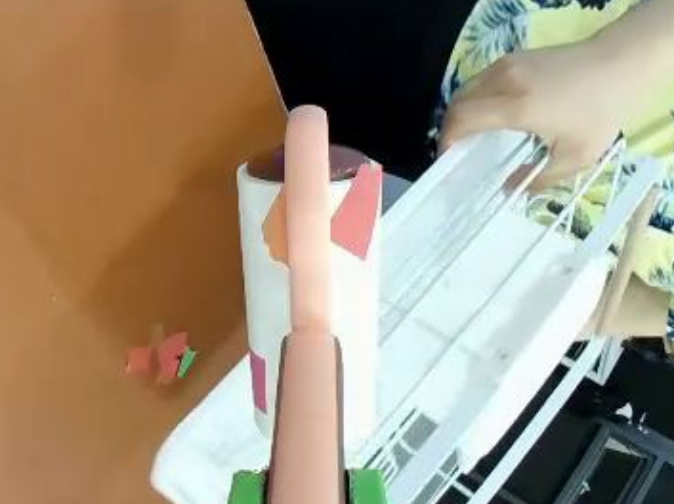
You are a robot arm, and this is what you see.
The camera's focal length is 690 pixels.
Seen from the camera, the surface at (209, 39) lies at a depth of 50.7 centimetres.
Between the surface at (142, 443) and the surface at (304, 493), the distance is 55.2 centimetres.
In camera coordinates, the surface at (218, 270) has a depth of 62.4 centimetres.
